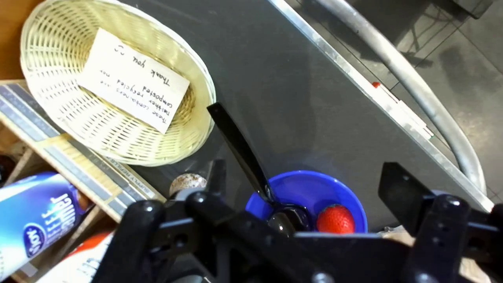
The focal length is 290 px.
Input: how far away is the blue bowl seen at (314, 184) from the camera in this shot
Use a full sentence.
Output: Looking through the camera, the blue bowl seen at (314, 184) is about 34.2 cm away.
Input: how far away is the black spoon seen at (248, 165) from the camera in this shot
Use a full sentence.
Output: Looking through the camera, the black spoon seen at (248, 165) is about 32.1 cm away.
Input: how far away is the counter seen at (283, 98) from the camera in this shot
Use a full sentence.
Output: Looking through the camera, the counter seen at (283, 98) is about 34.8 cm away.
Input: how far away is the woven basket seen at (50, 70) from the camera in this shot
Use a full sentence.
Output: Looking through the camera, the woven basket seen at (50, 70) is about 34.7 cm away.
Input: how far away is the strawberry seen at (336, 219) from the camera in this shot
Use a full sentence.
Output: Looking through the camera, the strawberry seen at (336, 219) is about 33.7 cm away.
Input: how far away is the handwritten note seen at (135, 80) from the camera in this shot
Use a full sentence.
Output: Looking through the camera, the handwritten note seen at (135, 80) is about 35.6 cm away.
